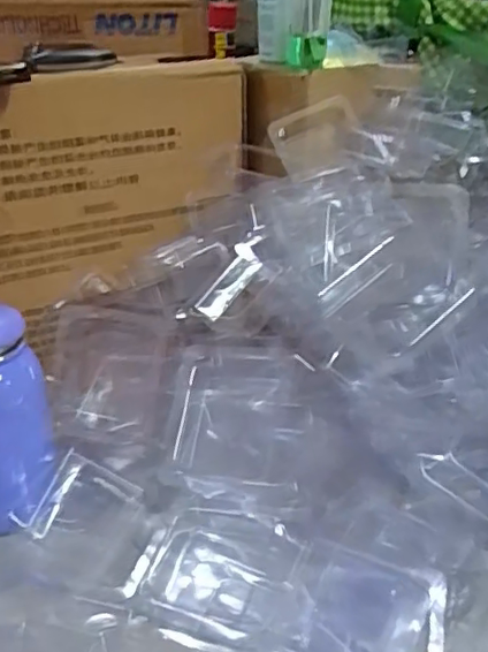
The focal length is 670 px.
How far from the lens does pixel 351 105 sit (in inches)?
22.96

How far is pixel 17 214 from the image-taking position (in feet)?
1.818

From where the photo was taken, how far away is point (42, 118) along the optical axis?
52.4cm

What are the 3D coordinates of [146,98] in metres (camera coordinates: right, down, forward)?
(-0.082, -0.190, 0.572)

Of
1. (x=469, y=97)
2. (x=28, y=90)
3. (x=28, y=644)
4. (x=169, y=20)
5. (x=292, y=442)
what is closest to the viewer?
(x=28, y=644)

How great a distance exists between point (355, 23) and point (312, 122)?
16.3 centimetres

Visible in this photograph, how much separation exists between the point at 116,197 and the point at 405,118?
259mm

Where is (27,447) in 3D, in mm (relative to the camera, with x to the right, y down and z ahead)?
(-150, 84, 458)

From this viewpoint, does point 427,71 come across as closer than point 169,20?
Yes

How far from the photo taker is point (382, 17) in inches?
25.54

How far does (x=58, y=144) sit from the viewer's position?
21.51 inches

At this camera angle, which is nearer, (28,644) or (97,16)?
(28,644)

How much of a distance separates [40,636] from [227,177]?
1.183 ft

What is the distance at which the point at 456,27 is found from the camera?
61.6 cm

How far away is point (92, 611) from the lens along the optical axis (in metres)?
0.393

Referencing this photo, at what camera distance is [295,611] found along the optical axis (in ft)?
1.229

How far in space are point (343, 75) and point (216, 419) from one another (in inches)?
12.78

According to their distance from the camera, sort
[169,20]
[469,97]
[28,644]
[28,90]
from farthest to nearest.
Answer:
[169,20] > [469,97] > [28,90] > [28,644]

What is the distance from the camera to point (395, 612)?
1.227 feet

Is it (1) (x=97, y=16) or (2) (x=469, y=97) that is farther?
(1) (x=97, y=16)

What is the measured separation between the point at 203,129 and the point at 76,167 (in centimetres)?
11.6

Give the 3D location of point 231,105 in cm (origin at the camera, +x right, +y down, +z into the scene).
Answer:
(-1.1, -19.4, 60.5)

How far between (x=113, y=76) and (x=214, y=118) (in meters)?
0.095
